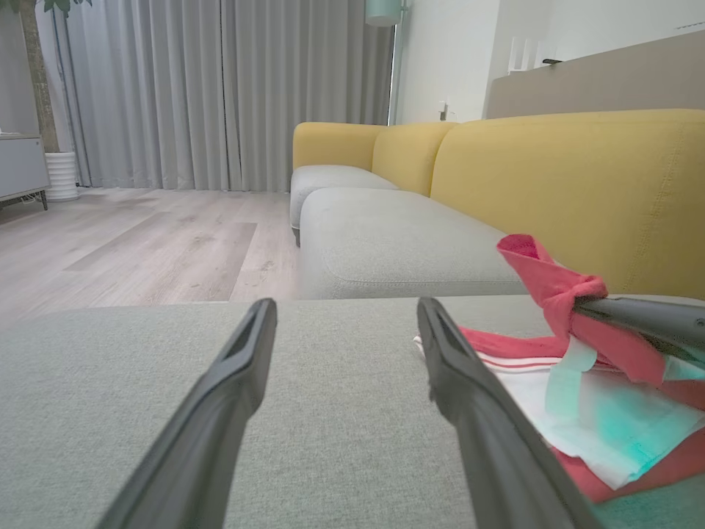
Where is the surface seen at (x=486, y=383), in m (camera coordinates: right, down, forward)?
(0.028, 0.024, 0.073)

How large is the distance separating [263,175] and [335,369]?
352.9 cm

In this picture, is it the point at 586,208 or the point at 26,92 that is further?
the point at 26,92

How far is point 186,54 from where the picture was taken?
3.16 meters

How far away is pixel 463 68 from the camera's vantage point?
6.695 feet

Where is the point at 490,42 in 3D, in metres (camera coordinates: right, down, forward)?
(0.670, -1.079, 1.772)

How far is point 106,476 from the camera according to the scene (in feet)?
0.66

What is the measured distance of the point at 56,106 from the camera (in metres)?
2.98

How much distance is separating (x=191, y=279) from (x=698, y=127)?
1538mm

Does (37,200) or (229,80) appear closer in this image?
(37,200)

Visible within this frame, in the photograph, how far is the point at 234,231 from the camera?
2164mm

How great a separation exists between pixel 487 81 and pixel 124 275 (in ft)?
6.21

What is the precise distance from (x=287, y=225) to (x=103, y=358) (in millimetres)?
2066

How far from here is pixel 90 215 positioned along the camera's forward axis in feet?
7.59

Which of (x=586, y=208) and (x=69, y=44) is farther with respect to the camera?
(x=69, y=44)

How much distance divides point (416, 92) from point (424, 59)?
0.791 ft

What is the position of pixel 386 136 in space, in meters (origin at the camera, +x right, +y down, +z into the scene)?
(0.230, -0.868, 2.465)

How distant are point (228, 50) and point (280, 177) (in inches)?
46.57

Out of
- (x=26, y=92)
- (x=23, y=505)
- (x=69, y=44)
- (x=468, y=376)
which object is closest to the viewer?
(x=468, y=376)

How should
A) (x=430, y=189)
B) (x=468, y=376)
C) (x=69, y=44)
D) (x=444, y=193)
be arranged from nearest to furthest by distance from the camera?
(x=468, y=376) → (x=444, y=193) → (x=430, y=189) → (x=69, y=44)

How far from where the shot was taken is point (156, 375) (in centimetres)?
29.2

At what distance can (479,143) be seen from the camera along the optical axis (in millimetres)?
1284

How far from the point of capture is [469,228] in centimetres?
95.1
